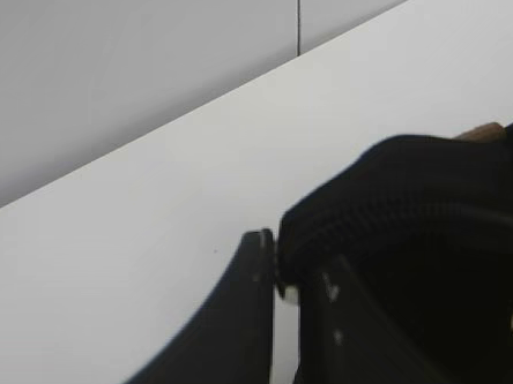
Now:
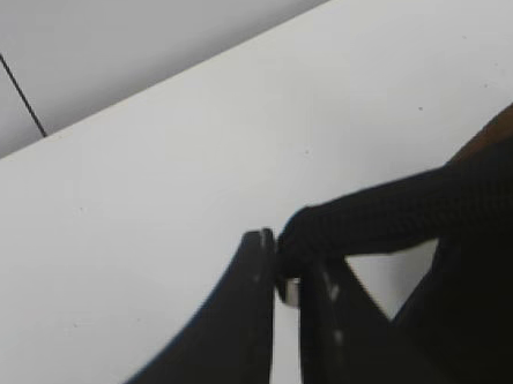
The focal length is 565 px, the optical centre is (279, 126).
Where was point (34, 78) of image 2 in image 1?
out of view
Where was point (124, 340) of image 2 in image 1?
out of view
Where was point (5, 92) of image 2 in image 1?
out of view
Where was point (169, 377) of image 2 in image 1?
on the gripper
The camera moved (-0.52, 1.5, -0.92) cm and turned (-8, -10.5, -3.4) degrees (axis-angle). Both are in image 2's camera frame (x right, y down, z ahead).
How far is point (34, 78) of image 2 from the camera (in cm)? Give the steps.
Same point in image 1: out of view, so can't triangulate
Depth by eye ~ 44.7 cm
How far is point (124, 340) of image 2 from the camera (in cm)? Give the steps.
Same point in image 1: out of view, so can't triangulate
Depth by eye ~ 32.3 cm
